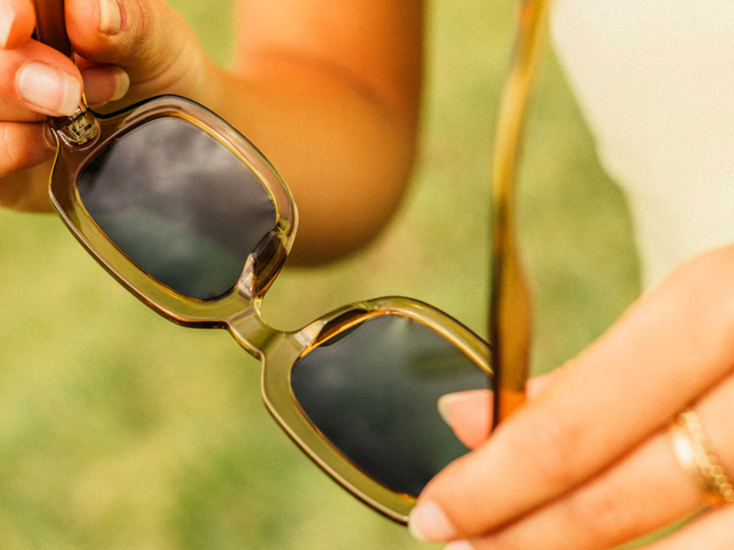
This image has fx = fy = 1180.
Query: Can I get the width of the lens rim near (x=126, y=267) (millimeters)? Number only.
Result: 68
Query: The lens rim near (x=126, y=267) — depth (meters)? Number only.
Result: 0.300
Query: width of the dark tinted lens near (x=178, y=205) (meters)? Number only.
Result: 0.046
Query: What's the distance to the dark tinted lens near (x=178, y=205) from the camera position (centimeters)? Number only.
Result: 31.1
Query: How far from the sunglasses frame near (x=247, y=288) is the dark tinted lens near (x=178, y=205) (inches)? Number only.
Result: 1.1
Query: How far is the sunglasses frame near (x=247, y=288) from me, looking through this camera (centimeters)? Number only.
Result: 30.6
